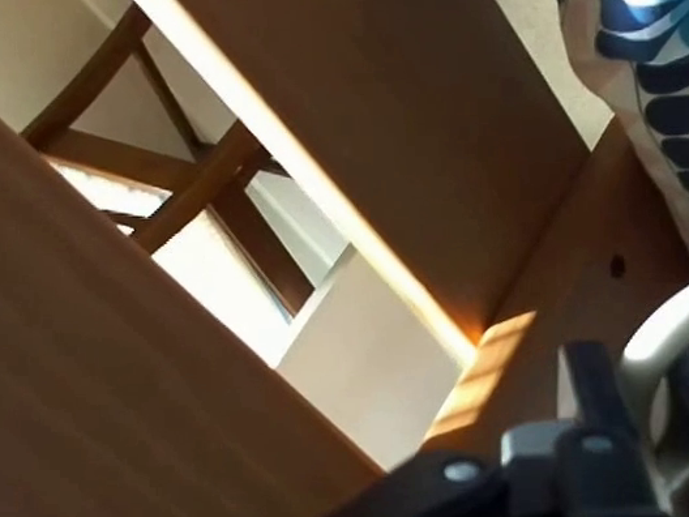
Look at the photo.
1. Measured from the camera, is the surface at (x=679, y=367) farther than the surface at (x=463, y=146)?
Nope.
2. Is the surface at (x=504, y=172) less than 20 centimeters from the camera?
Nope.
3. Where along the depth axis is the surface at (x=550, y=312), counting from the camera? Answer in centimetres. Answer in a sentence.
It's 43.7 centimeters away.
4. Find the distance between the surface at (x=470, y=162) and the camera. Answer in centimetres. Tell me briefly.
Estimated at 44.4 centimeters.
